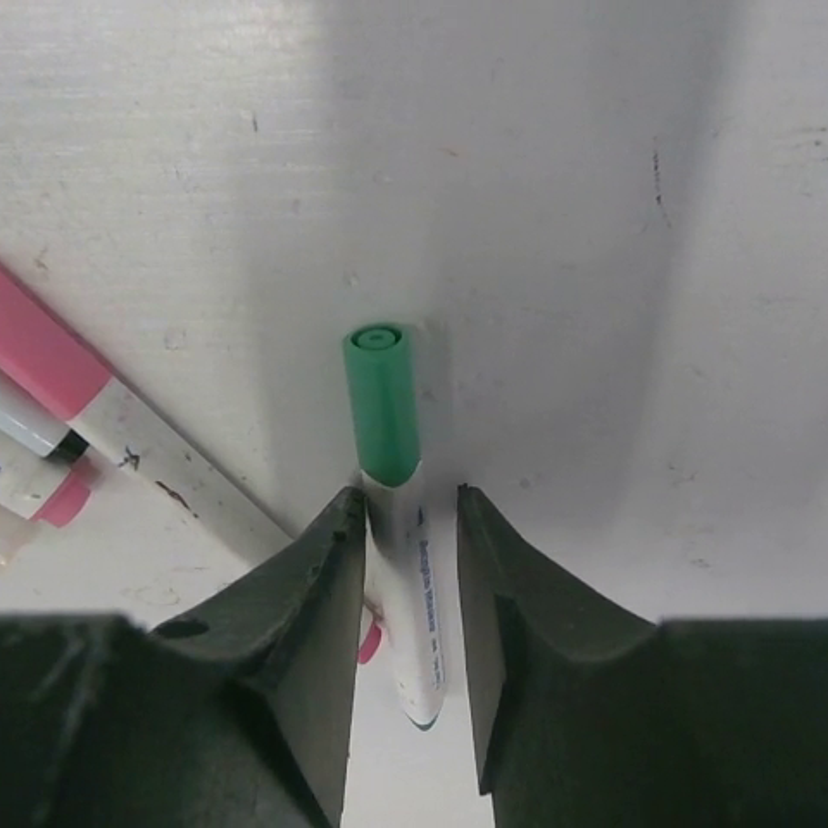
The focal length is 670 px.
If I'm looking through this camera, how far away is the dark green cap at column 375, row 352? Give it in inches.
It's roughly 4.6 inches from the lens.

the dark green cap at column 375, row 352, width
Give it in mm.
I'd estimate 12 millimetres.

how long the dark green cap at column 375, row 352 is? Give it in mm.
About 33 millimetres.

